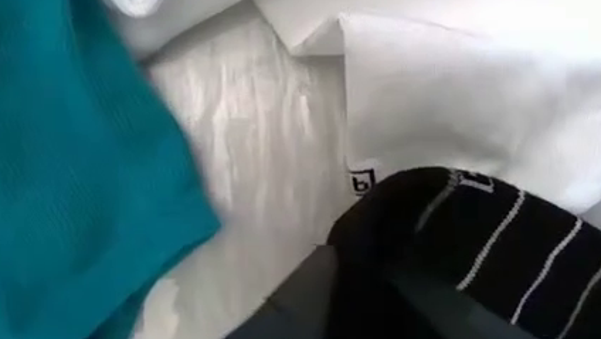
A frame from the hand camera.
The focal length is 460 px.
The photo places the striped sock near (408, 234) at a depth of 10.4 cm.
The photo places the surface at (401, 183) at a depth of 10.7 cm.
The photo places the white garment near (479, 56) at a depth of 10.4 cm.
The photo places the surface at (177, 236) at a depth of 11.4 cm.
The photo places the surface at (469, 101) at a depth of 10.7 cm.
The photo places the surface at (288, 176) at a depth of 12.8 cm.
